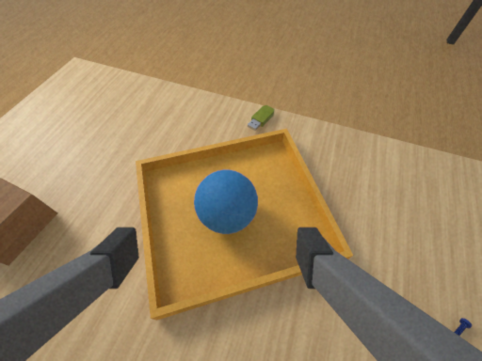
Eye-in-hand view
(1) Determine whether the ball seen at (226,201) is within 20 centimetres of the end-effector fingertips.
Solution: yes
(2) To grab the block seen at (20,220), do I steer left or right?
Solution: With respect to the fingers, the block seen at (20,220) is located on the left.
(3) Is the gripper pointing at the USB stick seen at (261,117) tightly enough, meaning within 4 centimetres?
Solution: no
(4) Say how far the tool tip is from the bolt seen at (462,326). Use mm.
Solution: Distance from the claw tips to the bolt seen at (462,326) is estimated at 224 millimetres.
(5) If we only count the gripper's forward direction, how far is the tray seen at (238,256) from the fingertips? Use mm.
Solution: Along the tool axis, the tray seen at (238,256) sits beyond the tool tip by 107 millimetres.
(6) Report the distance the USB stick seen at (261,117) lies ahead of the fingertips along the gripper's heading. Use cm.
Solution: For the fingertips to be even with the USB stick seen at (261,117), the arm must advance 22.7 centimetres.
